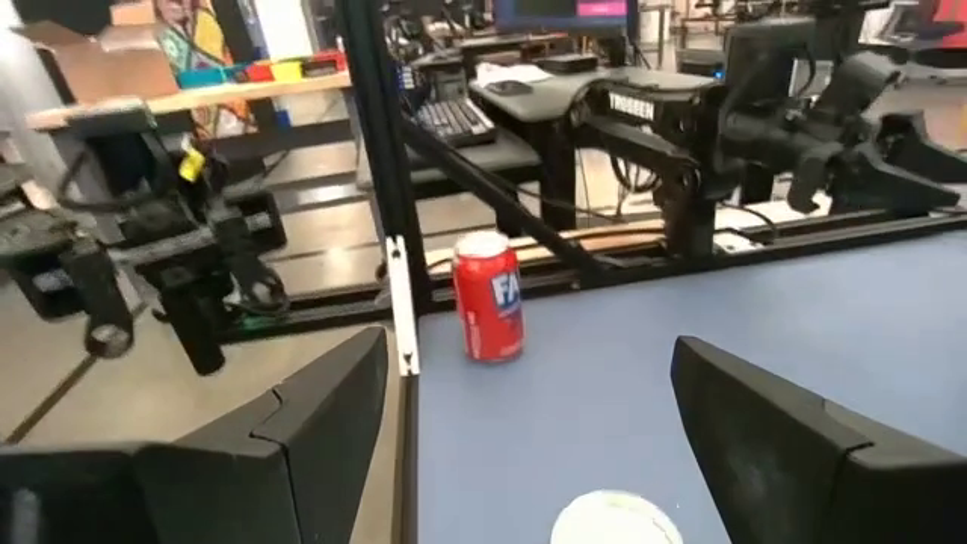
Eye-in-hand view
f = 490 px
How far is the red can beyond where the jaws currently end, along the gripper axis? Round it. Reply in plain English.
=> Counting only the direction the gripper points, the red can is ahead of the jaw tips by 34 cm.
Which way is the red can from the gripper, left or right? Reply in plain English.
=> From the hand's current position, the red can is to the left.
